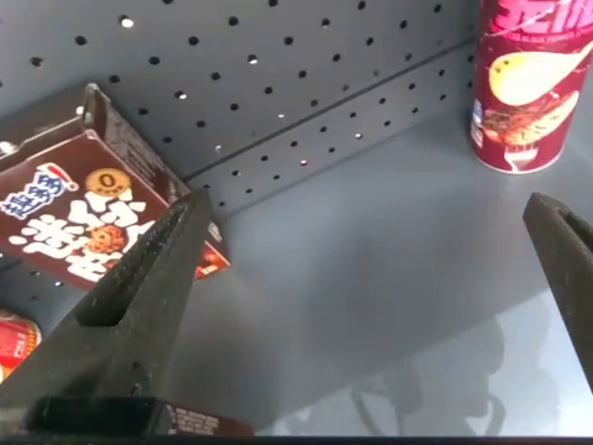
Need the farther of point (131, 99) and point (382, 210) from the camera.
Looks like point (382, 210).
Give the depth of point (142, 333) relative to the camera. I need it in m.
About 0.085 metres.
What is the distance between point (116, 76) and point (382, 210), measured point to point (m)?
About 0.190 metres.
